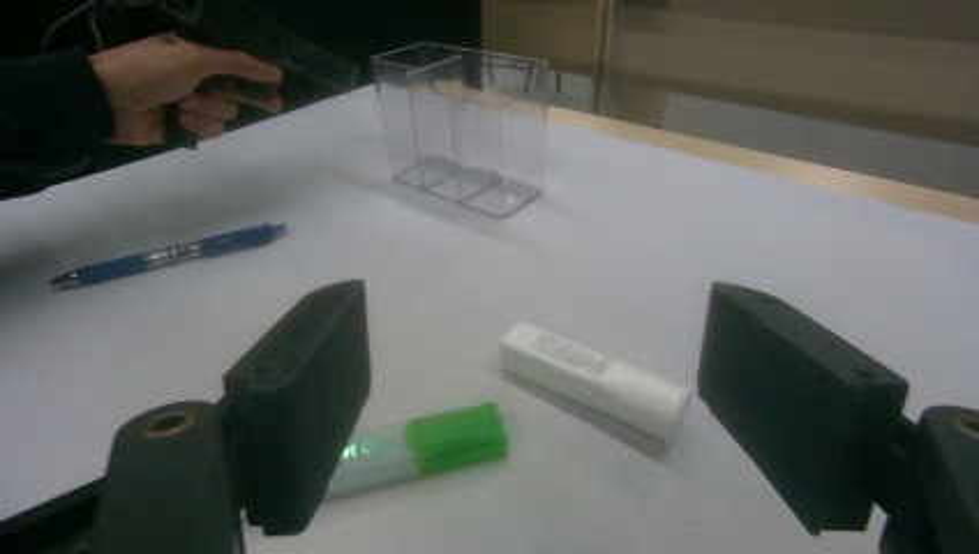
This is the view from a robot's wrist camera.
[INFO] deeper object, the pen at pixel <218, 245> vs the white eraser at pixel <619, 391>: the pen
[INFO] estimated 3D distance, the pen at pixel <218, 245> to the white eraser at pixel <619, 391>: 29 cm
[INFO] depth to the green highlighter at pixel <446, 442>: 21 cm
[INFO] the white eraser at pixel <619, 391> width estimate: 2 cm
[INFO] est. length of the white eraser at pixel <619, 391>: 9 cm
